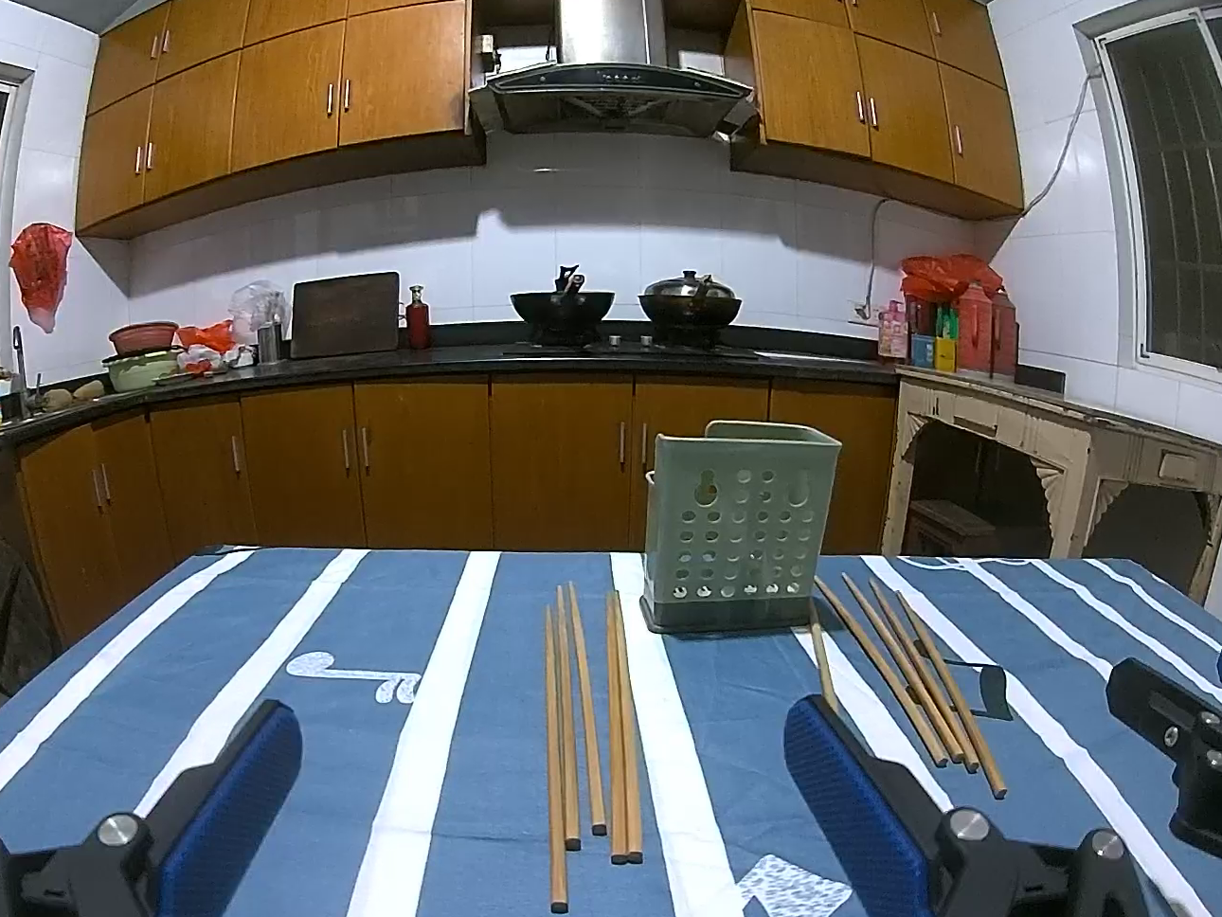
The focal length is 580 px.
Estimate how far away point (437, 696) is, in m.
0.34
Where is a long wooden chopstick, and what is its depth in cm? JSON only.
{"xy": [550, 668], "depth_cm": 37.3}
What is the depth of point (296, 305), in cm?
191.4
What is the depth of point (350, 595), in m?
0.47
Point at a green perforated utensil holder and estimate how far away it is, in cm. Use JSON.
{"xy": [740, 496], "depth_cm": 38.3}
